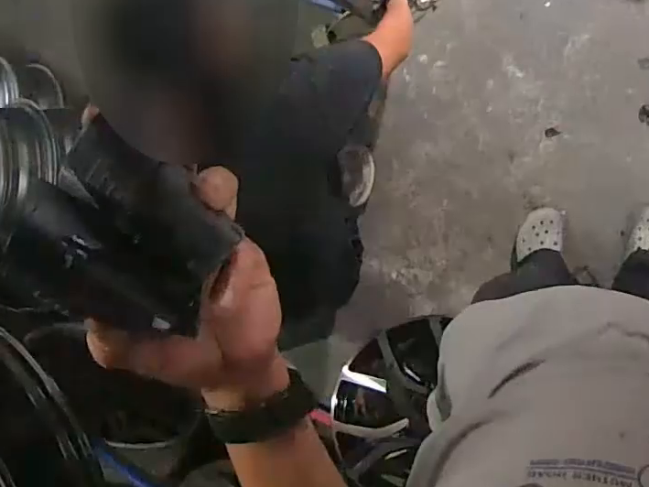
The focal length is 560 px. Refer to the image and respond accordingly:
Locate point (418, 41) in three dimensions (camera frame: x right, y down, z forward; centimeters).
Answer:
(21.8, -48.7, 128.3)

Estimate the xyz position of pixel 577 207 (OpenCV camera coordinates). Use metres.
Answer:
(0.569, -0.072, 1.180)

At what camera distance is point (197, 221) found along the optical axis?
0.814 ft

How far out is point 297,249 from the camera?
1023 millimetres

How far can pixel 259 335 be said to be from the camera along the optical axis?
1.054ft

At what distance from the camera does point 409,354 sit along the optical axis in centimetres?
121.8

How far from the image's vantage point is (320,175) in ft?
3.230

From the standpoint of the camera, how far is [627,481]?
0.258 meters

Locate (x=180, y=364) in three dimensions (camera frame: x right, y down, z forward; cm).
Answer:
(-8.3, 6.8, 30.4)

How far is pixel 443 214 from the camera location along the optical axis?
129.7 centimetres

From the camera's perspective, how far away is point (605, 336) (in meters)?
0.474

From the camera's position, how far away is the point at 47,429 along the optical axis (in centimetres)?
93.7
